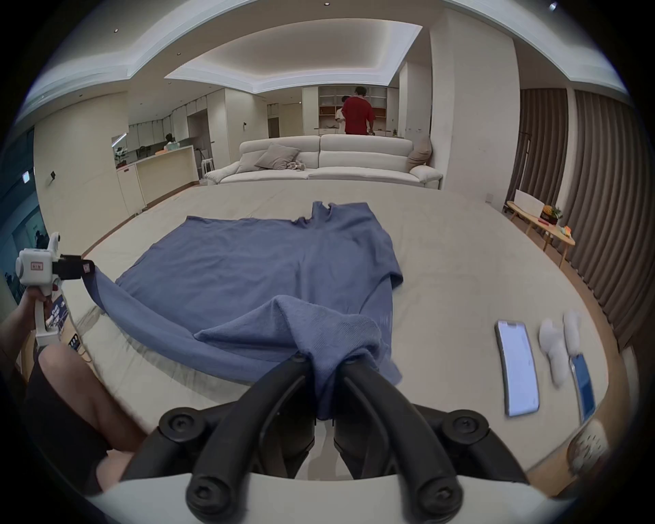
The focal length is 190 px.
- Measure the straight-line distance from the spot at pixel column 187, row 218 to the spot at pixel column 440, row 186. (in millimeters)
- 1997 millimeters
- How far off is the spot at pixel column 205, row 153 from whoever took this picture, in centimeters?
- 440.4 centimeters
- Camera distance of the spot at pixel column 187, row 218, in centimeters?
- 57.9 centimeters
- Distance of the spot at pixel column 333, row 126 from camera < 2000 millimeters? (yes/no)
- No
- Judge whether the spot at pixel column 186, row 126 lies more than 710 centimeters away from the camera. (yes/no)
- No
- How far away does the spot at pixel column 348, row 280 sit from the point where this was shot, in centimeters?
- 32.9 centimeters
